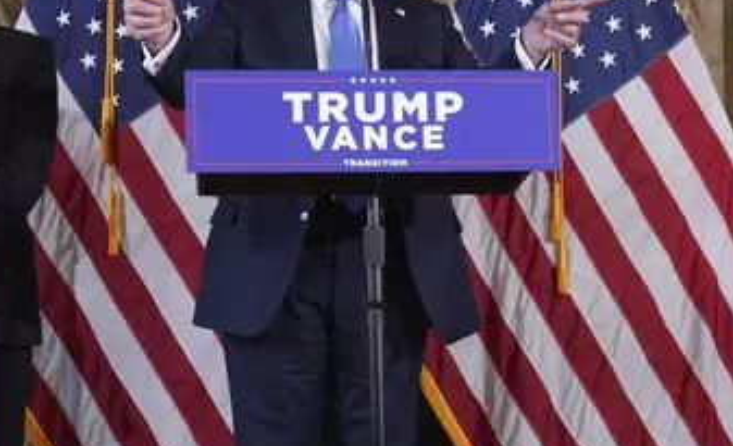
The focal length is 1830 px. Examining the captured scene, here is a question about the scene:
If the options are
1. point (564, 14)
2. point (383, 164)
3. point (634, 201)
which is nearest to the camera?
point (383, 164)

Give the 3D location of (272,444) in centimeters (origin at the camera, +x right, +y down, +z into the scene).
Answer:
(-20, 48, 396)

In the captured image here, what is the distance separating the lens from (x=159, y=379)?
202 inches

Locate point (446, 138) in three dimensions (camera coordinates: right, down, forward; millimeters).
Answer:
(142, -149, 3235)

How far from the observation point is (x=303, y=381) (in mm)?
3964

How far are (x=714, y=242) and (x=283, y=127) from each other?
2.23 m

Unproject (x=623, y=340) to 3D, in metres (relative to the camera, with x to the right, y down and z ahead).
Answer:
(0.72, 0.33, 5.11)

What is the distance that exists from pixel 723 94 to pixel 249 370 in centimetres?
361

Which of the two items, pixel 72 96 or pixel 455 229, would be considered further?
pixel 72 96

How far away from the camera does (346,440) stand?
400 cm

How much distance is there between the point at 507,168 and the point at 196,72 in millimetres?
575

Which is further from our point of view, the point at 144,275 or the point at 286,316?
the point at 144,275

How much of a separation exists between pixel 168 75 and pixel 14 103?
24.7 inches

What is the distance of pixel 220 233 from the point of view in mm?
3955

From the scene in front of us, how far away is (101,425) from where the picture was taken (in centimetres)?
514

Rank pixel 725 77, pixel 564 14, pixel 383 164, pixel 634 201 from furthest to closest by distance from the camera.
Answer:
pixel 725 77 > pixel 634 201 > pixel 564 14 > pixel 383 164

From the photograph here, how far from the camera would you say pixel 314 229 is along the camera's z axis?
13.0 feet

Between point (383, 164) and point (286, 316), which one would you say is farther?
point (286, 316)

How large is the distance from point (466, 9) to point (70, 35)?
3.65ft

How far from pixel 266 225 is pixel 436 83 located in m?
0.78

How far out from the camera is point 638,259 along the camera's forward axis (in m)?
5.11

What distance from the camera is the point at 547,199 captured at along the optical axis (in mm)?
5157

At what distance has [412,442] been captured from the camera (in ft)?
13.4
